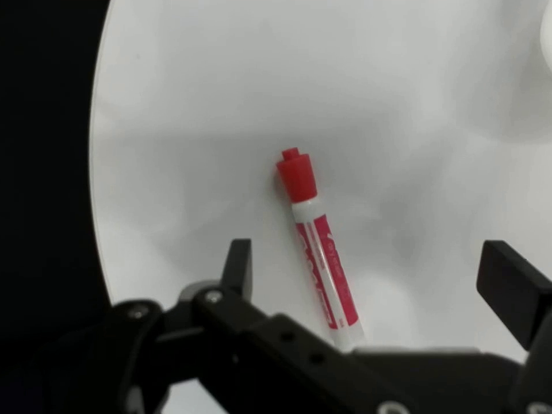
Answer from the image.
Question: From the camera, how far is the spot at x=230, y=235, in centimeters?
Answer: 24.9

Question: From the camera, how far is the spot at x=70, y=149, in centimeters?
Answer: 49.8

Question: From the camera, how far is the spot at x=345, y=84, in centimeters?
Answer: 22.9

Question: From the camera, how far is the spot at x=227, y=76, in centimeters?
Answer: 23.2

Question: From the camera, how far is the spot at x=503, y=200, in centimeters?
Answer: 23.5

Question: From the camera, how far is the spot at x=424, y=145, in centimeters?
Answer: 23.2

